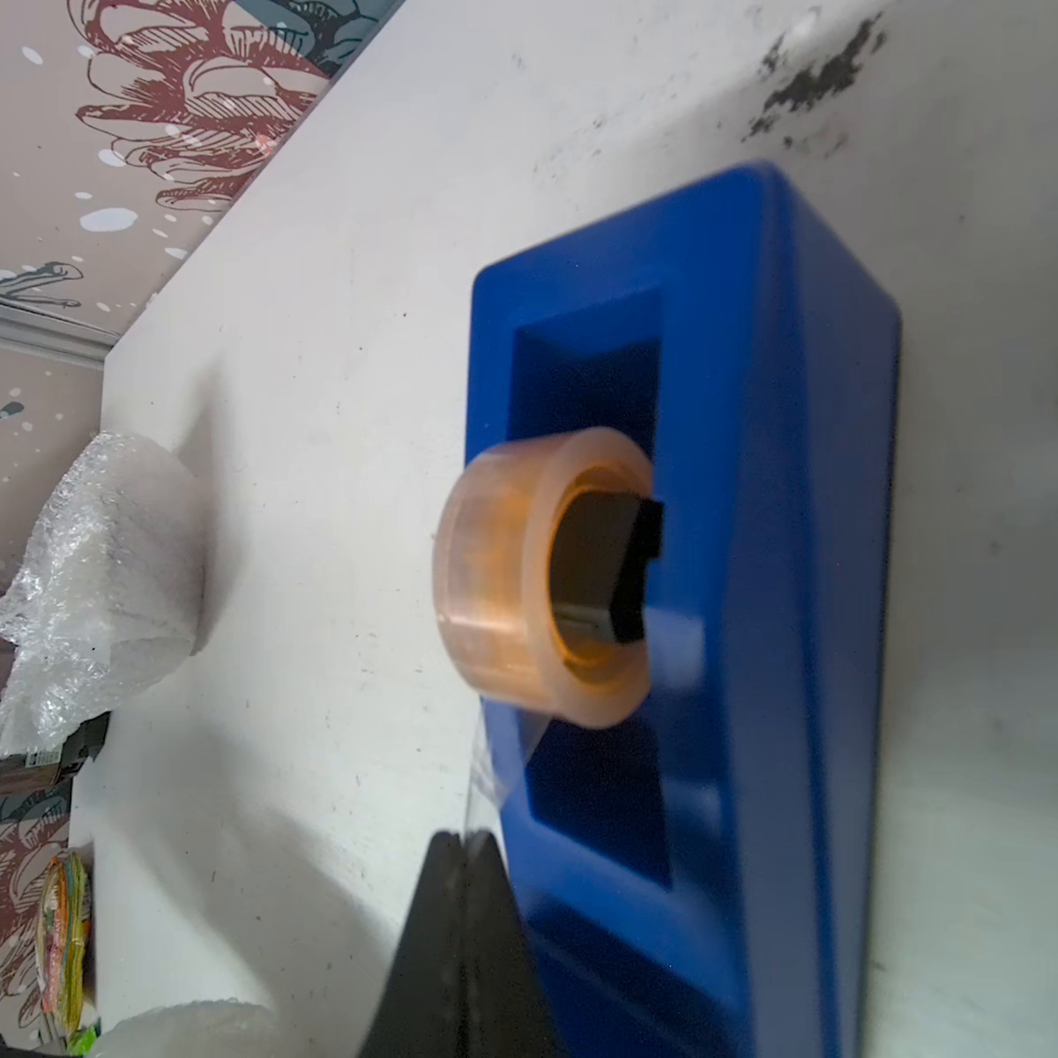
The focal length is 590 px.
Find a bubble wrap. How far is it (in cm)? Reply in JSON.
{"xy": [99, 611], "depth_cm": 32.9}
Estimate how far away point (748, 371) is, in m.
0.080
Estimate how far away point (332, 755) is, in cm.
27.0
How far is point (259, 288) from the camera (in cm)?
37.6
